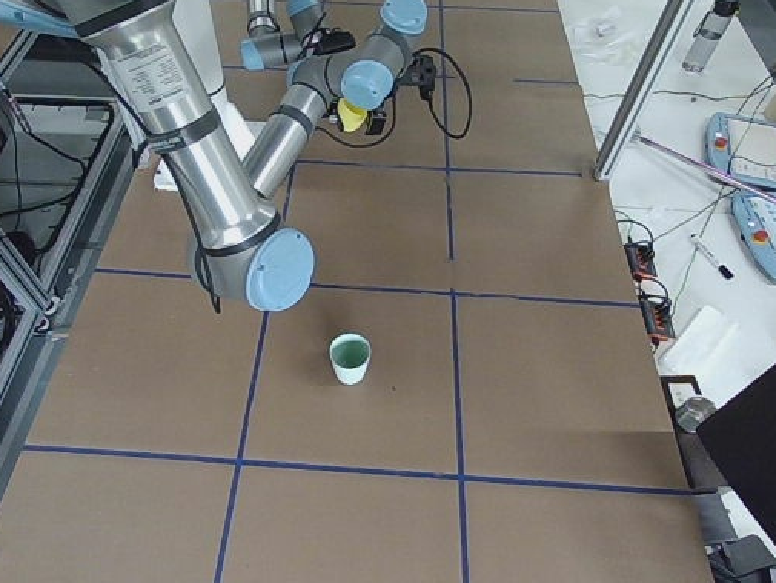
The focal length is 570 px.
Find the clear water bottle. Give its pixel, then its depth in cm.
(713, 25), 181.0 cm
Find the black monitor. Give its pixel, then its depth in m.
(772, 448), 0.841 m
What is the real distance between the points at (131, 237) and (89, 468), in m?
0.549
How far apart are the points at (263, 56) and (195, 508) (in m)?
1.047
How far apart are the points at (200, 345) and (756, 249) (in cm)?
136.2
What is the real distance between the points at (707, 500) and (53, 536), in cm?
116.6
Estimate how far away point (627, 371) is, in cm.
112.6
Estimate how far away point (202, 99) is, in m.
0.672
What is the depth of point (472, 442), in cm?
104.4
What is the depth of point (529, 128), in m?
1.564
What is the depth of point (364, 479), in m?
1.006
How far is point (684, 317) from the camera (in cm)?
132.9
